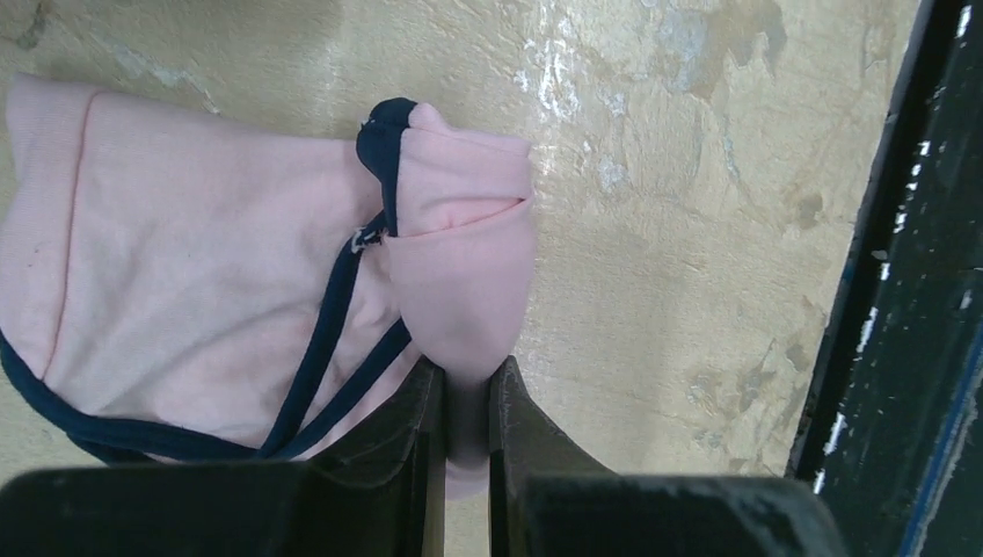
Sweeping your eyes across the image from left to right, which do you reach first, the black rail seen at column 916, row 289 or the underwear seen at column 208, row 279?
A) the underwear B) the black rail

A)

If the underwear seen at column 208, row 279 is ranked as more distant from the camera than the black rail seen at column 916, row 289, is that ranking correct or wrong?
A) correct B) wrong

B)

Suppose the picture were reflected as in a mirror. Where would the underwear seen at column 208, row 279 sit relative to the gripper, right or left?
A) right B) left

A)

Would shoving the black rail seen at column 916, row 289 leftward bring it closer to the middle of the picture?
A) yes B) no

A)

